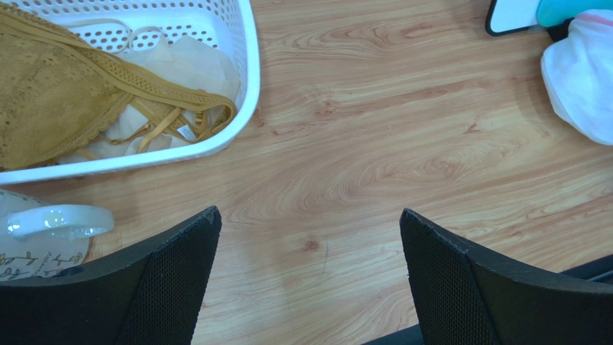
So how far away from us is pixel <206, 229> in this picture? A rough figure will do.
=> 13cm.
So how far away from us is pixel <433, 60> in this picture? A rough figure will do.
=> 43cm.
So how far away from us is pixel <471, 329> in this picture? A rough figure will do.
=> 8cm.
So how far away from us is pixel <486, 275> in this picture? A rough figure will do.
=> 8cm.
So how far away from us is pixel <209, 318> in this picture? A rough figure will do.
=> 32cm.
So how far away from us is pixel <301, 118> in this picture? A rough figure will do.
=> 39cm.
